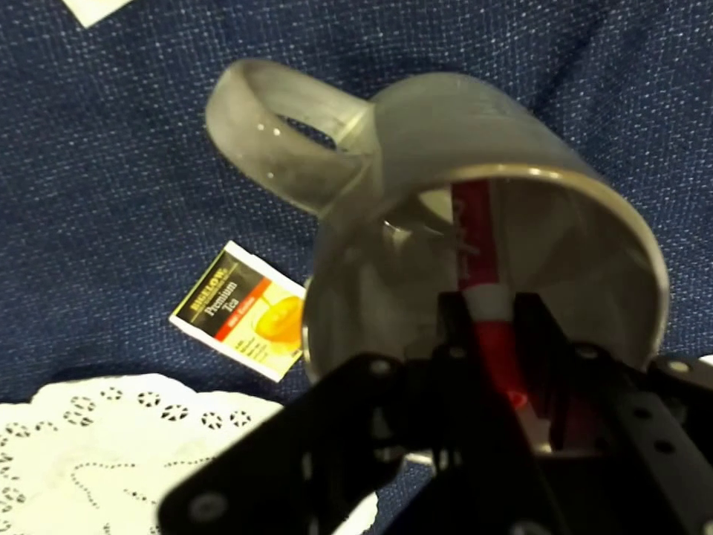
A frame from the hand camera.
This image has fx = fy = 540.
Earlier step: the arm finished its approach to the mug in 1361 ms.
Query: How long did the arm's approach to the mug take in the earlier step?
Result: 1361 ms
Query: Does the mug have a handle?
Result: Yes, it does.
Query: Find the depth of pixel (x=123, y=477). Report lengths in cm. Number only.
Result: 32.6
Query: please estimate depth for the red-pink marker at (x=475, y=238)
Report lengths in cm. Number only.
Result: 16.8
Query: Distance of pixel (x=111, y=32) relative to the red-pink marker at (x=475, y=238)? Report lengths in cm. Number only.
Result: 15.2
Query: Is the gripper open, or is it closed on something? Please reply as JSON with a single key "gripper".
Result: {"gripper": "closed on an object"}
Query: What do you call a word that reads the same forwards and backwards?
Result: A palindrome
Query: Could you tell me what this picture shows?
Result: A black robotic gripper holds a red and white stick-like object at the mouth of a light-coloured mug, with a tea packet and a white lacy doily nearby on dark blue fabric.
